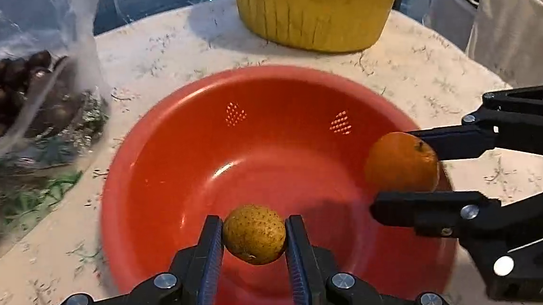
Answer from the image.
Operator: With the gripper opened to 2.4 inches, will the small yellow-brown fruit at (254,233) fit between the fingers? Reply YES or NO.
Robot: YES
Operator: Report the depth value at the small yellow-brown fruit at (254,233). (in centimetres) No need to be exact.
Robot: Maybe 11 centimetres.
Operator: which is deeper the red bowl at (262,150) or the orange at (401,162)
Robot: The farther one is the red bowl.
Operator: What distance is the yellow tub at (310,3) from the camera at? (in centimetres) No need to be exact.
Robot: Estimated at 28 centimetres.
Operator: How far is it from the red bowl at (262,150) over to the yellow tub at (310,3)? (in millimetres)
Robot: Best guess: 172 millimetres.
